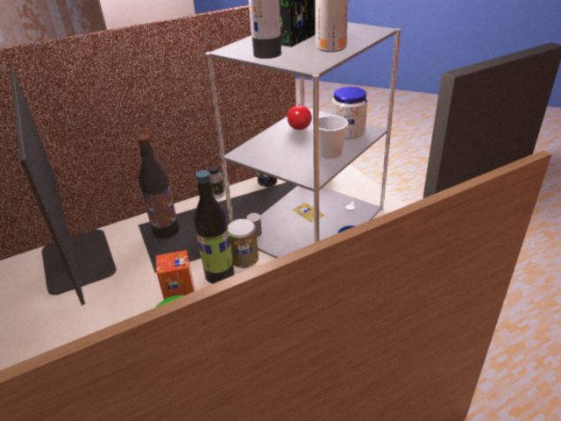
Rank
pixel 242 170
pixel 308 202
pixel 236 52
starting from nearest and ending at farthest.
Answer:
pixel 236 52 < pixel 308 202 < pixel 242 170

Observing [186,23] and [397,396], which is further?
[186,23]

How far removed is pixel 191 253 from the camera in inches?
50.72

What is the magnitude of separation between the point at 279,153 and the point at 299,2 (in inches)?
13.71

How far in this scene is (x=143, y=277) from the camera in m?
1.22

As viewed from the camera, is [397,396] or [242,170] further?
[242,170]

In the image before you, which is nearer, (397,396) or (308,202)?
(397,396)

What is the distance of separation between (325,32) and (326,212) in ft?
1.86

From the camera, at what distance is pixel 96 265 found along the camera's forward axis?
125.2cm

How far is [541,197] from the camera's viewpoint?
2.48m

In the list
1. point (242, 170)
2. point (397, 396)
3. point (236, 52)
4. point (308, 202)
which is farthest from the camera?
point (242, 170)

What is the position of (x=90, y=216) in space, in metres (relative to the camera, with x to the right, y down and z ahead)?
(-0.668, 0.020, 1.669)

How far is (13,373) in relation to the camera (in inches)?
23.22

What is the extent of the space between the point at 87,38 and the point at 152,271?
0.72m

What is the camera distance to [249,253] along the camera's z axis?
119.9 centimetres

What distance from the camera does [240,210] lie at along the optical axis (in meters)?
1.44

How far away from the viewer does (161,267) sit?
3.475 ft

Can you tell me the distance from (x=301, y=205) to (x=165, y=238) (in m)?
0.41

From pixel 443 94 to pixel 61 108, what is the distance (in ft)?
5.24

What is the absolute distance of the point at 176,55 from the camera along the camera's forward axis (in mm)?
1535

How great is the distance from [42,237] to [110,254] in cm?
48.7

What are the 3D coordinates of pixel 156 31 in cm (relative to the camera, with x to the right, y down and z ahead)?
(-38.4, -55.5, 146.7)

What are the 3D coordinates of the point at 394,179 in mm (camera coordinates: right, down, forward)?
(654, -178, 2694)
